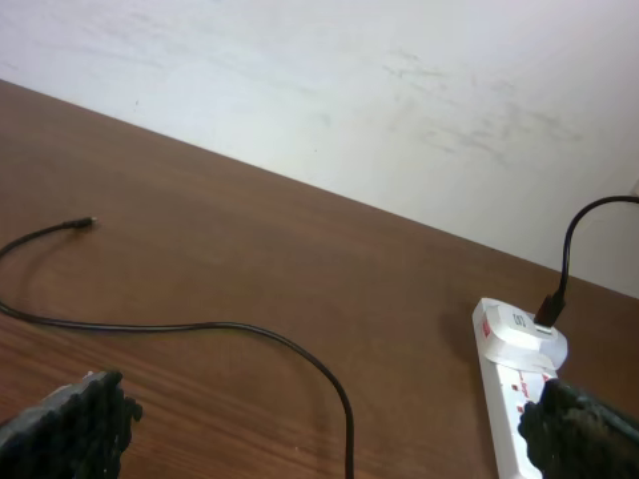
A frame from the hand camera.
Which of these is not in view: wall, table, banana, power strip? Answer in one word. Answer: Banana
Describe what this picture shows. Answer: A robot gripper's dark fingers reach over a brown wooden surface beside a pale wall, with a loose black cable on the left and a white power strip with a plug in it on the right.
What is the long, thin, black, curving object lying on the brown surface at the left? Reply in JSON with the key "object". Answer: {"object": "cable"}
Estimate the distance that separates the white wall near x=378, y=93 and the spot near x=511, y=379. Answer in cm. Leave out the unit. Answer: 38.0
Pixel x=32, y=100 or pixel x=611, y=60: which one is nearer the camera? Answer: pixel x=611, y=60
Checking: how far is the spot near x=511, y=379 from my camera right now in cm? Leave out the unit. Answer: 34.2
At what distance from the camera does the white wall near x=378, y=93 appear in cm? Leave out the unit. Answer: 55.8
